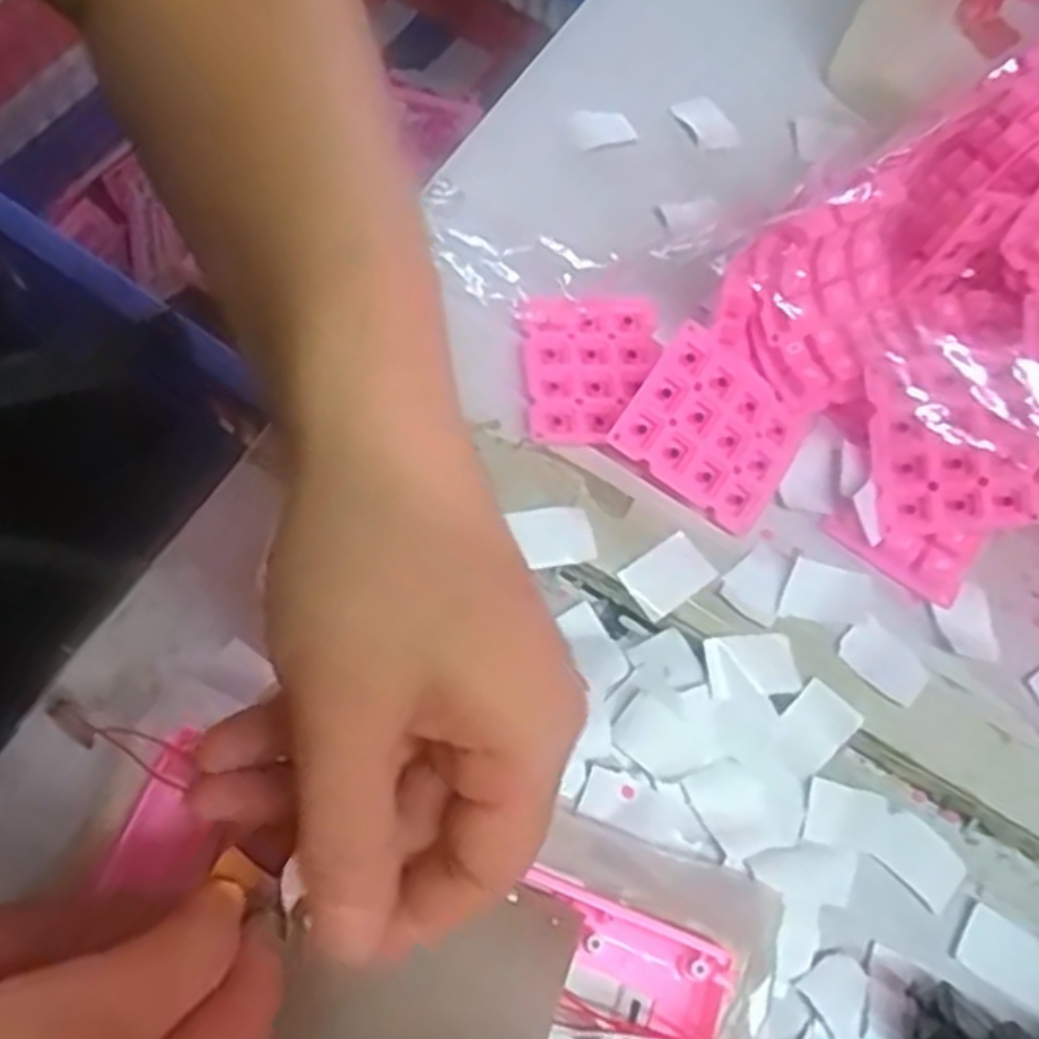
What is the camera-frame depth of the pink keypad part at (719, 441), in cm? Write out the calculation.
Opposite edges: (646, 377), (783, 476)
True size parallel to the image plane ~ 5.8 cm
Apparent size = sqrt((783 - 646)**2 + (476 - 377)**2) = 169 px
Focal length ~ 970 px
Distance = focal length * true size / apparent size = 970 * 5.8 / 169 = 33.3 cm
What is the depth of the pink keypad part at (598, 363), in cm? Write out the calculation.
Opposite edges: (589, 299), (589, 444)
True size parallel to the image plane ~ 5.3 cm
Apparent size = 444 - 299 = 145 px
Distance = focal length * true size / apparent size = 970 * 5.3 / 145 = 35.5 cm
